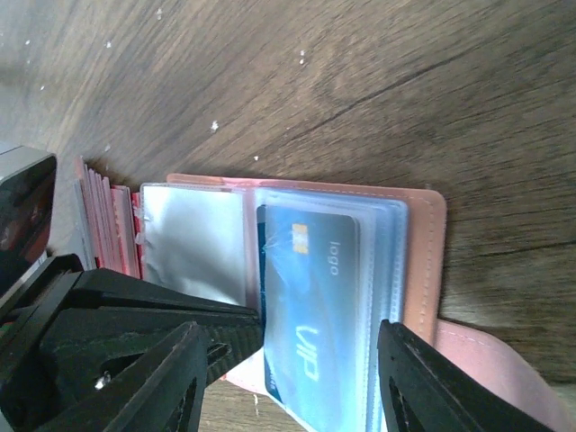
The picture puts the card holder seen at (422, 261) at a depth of 0.111 m.
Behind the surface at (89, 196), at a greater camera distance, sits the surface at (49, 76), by 0.071 m.
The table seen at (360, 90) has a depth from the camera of 0.123 m.
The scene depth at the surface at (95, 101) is 0.283 m.
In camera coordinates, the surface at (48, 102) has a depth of 0.372 m.
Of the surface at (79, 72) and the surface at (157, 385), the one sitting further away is the surface at (79, 72).
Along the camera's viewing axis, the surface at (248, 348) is 0.152 m out.
